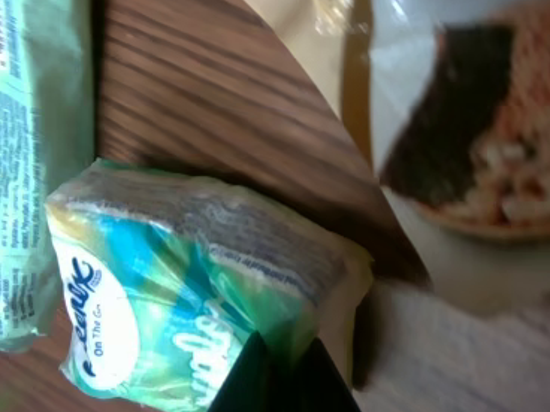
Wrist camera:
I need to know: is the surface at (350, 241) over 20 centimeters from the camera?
No
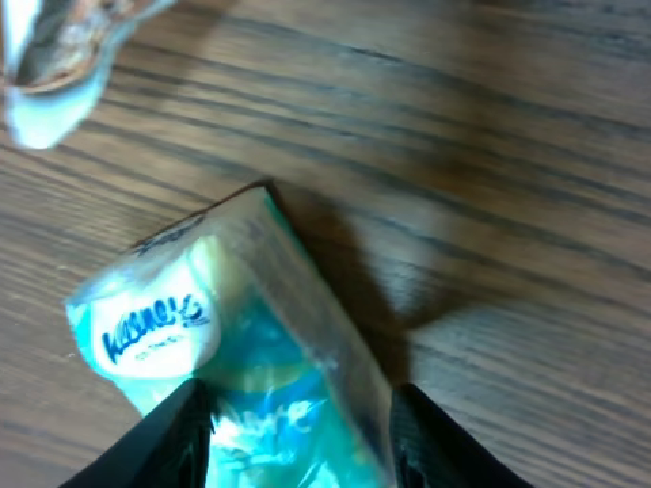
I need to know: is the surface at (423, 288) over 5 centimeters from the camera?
Yes
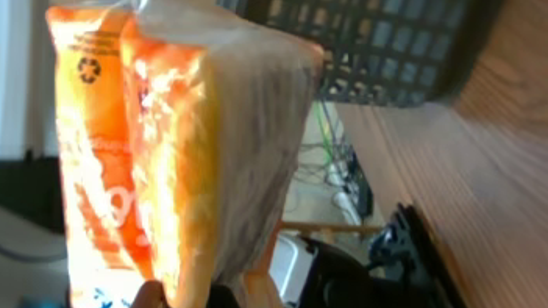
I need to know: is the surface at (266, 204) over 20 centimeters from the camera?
No
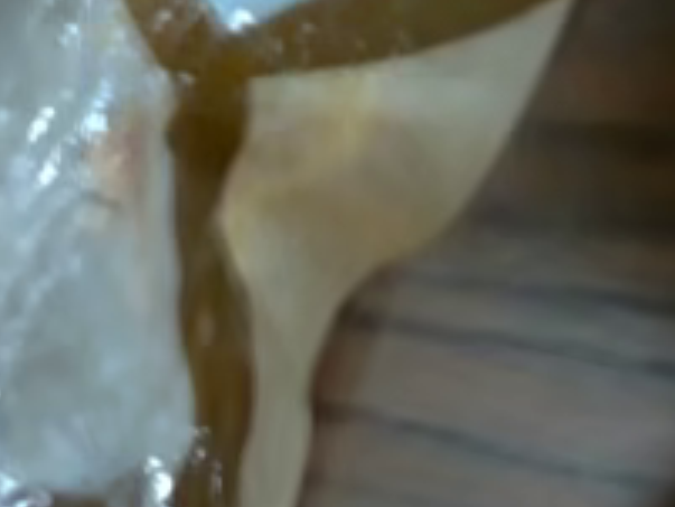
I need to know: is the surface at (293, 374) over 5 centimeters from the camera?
Yes
